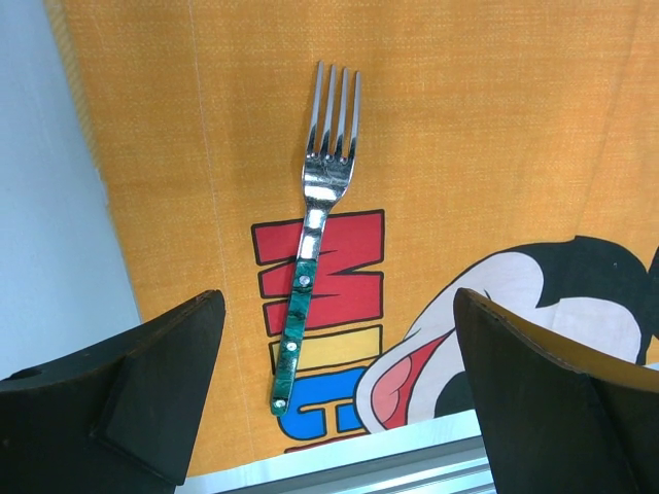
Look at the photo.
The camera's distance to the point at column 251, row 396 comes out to 26.1 cm.
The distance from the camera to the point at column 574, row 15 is 20.8 cm.
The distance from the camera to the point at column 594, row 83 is 22.7 cm.
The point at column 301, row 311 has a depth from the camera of 23.6 cm.
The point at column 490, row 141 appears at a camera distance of 22.6 cm.
